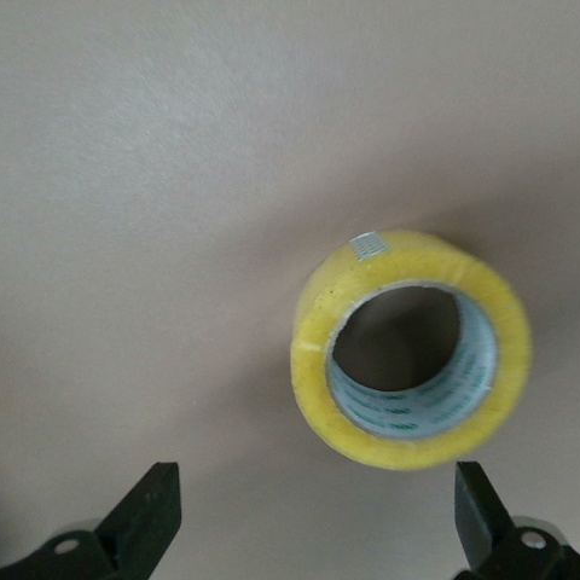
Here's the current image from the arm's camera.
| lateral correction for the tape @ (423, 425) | Right. |
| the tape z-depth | 228 mm. |
